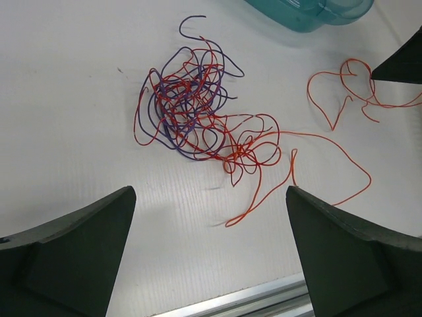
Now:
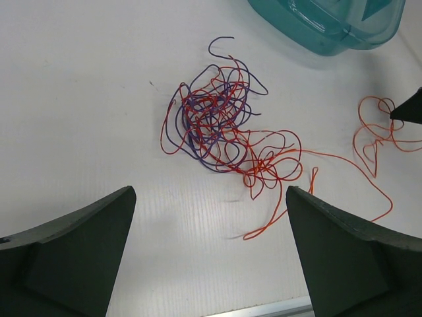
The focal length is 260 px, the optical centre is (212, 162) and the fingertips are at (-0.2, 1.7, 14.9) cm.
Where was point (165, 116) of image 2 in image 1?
[137, 105]
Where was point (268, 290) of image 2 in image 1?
[253, 273]
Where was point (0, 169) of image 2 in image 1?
out of view
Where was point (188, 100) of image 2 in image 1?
[160, 87]
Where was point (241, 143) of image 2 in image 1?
[218, 129]
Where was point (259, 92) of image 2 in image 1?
[235, 74]
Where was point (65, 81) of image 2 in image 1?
[23, 72]
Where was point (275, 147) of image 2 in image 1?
[253, 131]
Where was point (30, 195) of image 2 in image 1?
out of view
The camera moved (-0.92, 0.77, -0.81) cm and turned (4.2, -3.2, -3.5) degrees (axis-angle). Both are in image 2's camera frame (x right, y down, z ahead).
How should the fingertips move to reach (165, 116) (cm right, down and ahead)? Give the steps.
Same point in image 1: (137, 105)
Lens distortion: small
Corrected for the turn = (137, 105) rotated by (-4.2, 3.2, 3.5) degrees = (156, 121)
Shift in x = 156 − 165 = -9 px, too small to triangulate
Estimated depth ≈ 31.2 cm
Right of the camera = (x − centre x) × depth / focal length = (165 − 212) × 31.2 / 260 = -5.6 cm
Down from the camera = (y − centre y) × depth / focal length = (116 − 162) × 31.2 / 260 = -5.5 cm
From the fingertips = (right, down, depth) − fingertips = (-5.6, -5.5, 31.2) − (-0.2, 1.7, 14.9) = (-5.4, -7.2, 16.3) cm
Between the fingers? no
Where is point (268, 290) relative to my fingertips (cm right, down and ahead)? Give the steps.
Same point in image 1: (253, 273)
Lens distortion: small
Corrected for the turn = (253, 273) rotated by (-4.2, 3.2, 3.5) degrees = (262, 300)
Shift in y = 300 − 290 = 10 px
Pixels from centre = 300 − 162 = 138 px
Depth = (focal length × move down − pixels from centre × move ahead) / shift = (260 × 0.77 − 138 × (-0.81)) / 10 = (200.2 − (-111.78)) / 10 = 311.98 / 10 = 31.2 cm
Right of the camera = (x − centre x) × depth / focal length = (268 − 212) × 31.2 / 260 = 6.7 cm
Down from the camera = (y − centre y) × depth / focal length = (290 − 162) × 31.2 / 260 = 15.4 cm
From the fingertips = (right, down, depth) − fingertips = (6.7, 15.4, 31.2) − (-0.2, 1.7, 14.9) = (6.9, 13.7, 16.3) cm
Between the fingers? no
